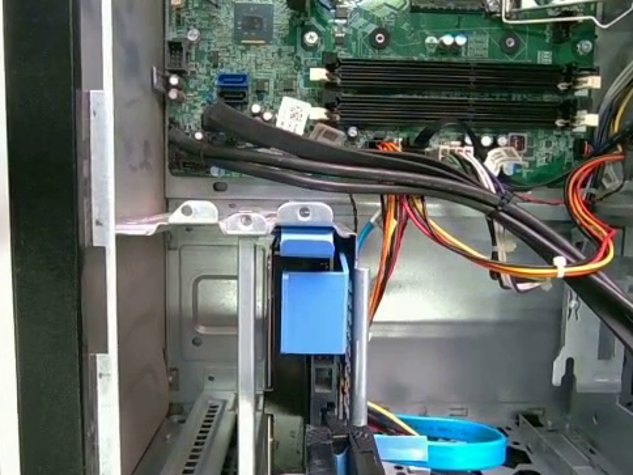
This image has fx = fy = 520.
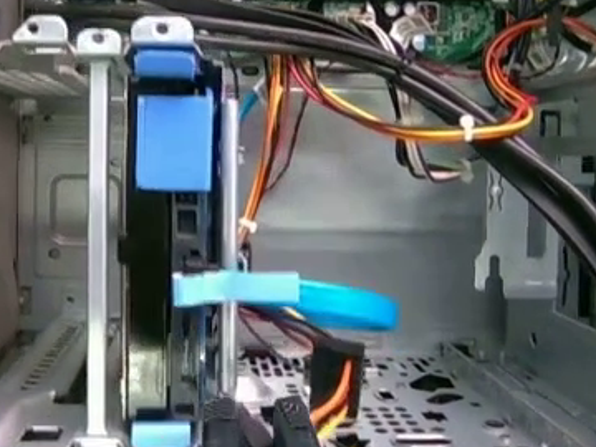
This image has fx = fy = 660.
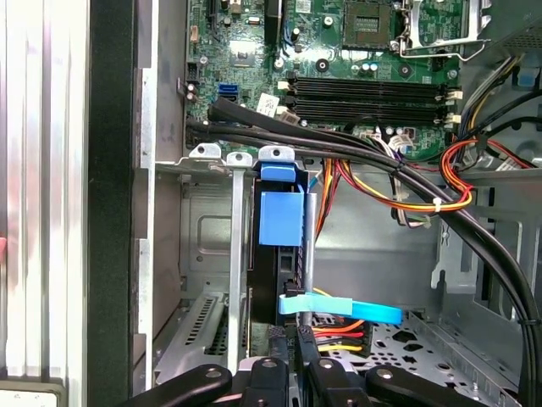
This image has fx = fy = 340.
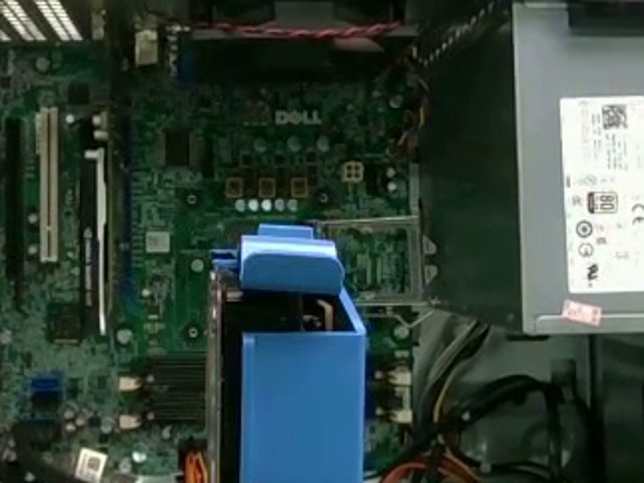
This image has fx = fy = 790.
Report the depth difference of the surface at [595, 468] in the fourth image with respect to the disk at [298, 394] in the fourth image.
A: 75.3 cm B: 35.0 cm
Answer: B: 35.0 cm
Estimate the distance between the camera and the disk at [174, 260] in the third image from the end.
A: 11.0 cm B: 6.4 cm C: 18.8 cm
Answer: C: 18.8 cm
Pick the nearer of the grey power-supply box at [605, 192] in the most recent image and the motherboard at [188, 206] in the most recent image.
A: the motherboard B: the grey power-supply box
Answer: B: the grey power-supply box
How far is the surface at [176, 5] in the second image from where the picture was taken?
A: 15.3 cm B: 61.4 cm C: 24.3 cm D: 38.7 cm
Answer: C: 24.3 cm
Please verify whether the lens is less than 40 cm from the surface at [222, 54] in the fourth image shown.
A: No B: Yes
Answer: B: Yes
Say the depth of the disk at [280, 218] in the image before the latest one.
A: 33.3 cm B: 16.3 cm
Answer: B: 16.3 cm
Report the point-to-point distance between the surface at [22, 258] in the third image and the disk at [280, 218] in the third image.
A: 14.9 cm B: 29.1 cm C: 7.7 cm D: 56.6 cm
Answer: B: 29.1 cm
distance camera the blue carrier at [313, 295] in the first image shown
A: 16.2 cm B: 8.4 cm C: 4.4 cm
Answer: A: 16.2 cm
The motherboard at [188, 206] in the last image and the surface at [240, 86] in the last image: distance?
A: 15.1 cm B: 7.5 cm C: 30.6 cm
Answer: B: 7.5 cm
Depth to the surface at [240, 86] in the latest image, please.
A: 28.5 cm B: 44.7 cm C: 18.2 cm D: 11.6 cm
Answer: B: 44.7 cm
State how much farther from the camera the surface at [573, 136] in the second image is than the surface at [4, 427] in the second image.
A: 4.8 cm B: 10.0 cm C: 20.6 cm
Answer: B: 10.0 cm
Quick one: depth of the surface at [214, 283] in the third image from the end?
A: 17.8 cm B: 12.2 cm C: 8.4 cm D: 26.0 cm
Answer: A: 17.8 cm
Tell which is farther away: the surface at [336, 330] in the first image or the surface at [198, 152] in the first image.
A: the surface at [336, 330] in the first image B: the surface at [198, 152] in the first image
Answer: B: the surface at [198, 152] in the first image
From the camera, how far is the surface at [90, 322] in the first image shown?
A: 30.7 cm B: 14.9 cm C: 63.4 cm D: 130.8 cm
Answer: B: 14.9 cm
